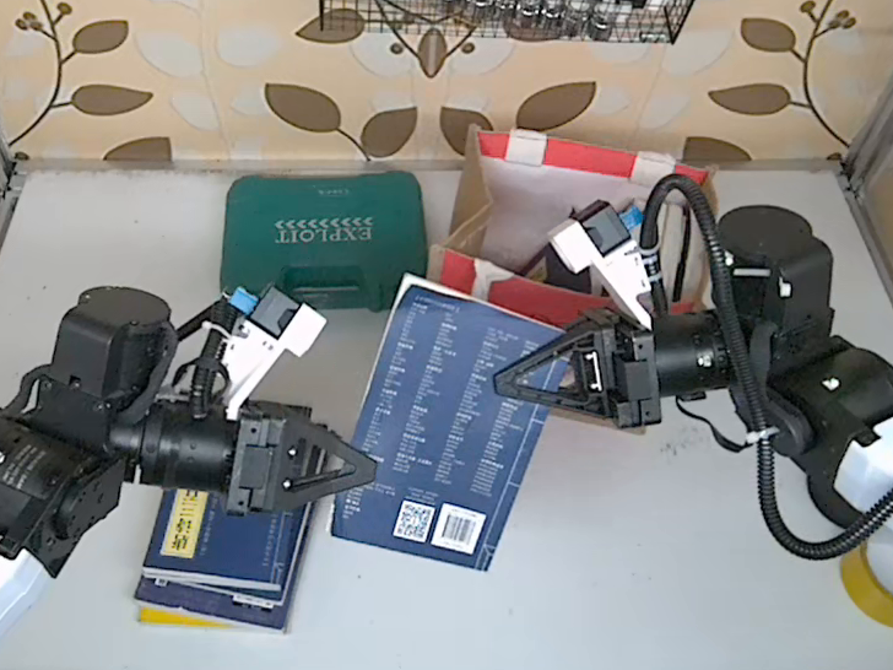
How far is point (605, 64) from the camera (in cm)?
113.0
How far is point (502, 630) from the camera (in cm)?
84.0
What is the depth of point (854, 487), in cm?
53.1
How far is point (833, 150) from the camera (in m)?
1.23
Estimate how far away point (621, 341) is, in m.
0.60
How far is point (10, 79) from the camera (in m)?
1.16
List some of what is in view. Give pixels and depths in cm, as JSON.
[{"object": "bottom yellow book", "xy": [168, 616], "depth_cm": 84.0}]
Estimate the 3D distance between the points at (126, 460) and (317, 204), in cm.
61.5
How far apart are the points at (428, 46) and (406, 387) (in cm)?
60.6
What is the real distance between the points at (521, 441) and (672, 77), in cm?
68.0
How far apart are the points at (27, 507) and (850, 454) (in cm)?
46.8
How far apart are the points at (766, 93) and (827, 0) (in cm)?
14.1
